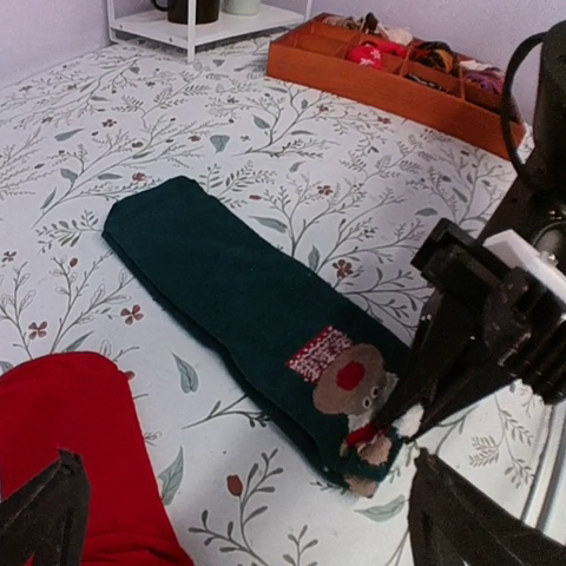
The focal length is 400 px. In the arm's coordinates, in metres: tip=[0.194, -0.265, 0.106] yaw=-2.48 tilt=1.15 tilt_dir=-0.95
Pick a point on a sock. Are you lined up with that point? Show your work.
Sock: pixel (304, 350)
Where the gripper would land if lowered vertically: (229, 519)
Gap right in the picture ≈ 0.040 m
Gap up in the picture ≈ 0.090 m
Picture right, in the arm's axes = (cos(yaw), sin(yaw)) = (cos(-2.48), sin(-2.48)) = (-0.789, -0.614)
Picture up, in the arm's axes = (-sin(yaw), cos(yaw)) = (0.614, -0.789)
Move = gap right × picture right + gap up × picture up = 0.040 × (-0.789, -0.614) + 0.090 × (0.614, -0.789) = (0.024, -0.096) m
Target = tip + move = (0.194, -0.265) + (0.024, -0.096) = (0.218, -0.361) m
Length of the move = √(0.024² + (-0.096)²) = 0.099 m
Lined up (within 0.02 m)? 0.099 ≥ 0.02, so no
